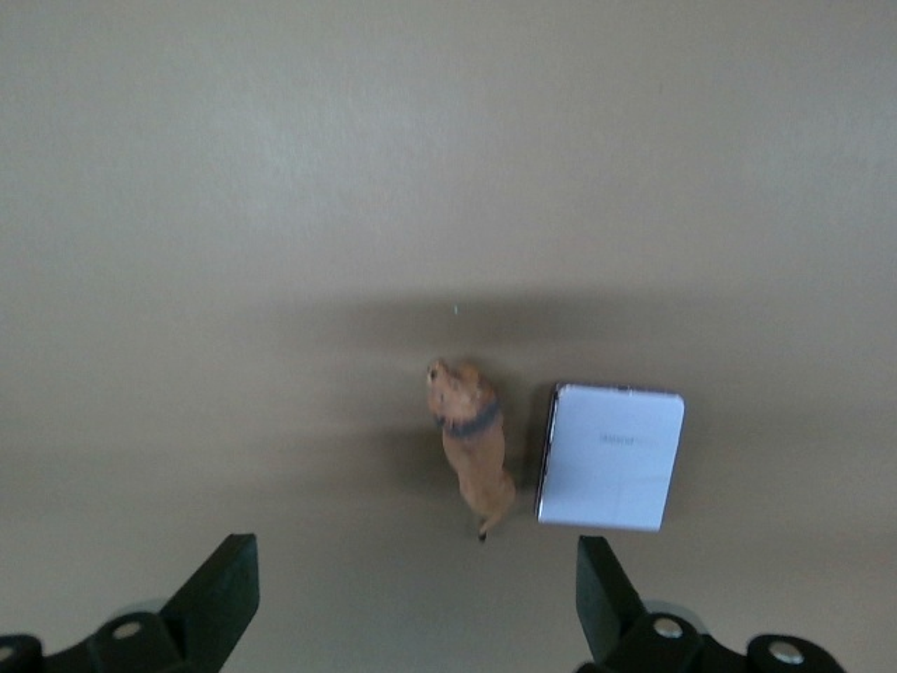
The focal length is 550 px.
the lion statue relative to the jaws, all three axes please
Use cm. 1.9 centimetres to the right, 0.2 centimetres up, 10.4 centimetres forward
